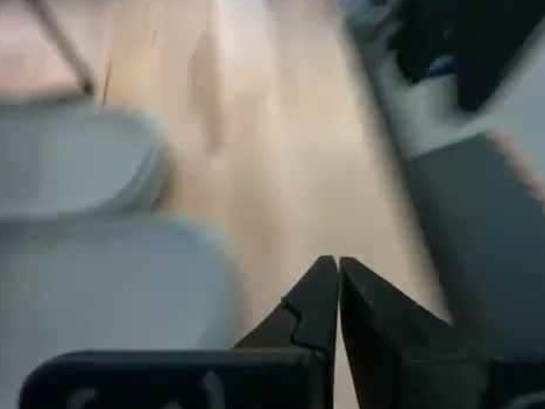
Q1. What is the depth value of the grey slides at (55, 237)?
A1. roughly 193 millimeters

Q2. For this photo, is the spot at (135, 86) or the spot at (91, 129) closer to the camera?
A2. the spot at (91, 129)

Q3. Which object lies further away from the lens, the spot at (54, 309) or the spot at (306, 337)?
A3. the spot at (54, 309)

Q4. I want to know how far the spot at (154, 166) is from the camera.
A4. roughly 219 millimeters

Q5. In the actual world, the grey slides at (55, 237) is how far from the spot at (91, 129)?
A5. roughly 68 millimeters

Q6. What's the camera's distance to the spot at (356, 127)?
A6. roughly 236 millimeters

Q7. What is the Euclidean distance between the spot at (306, 337) and the spot at (154, 166)?
A7. roughly 179 millimeters

Q8. Give the 3D distance separating the spot at (135, 86) and the spot at (356, 127).
A8. roughly 159 millimeters

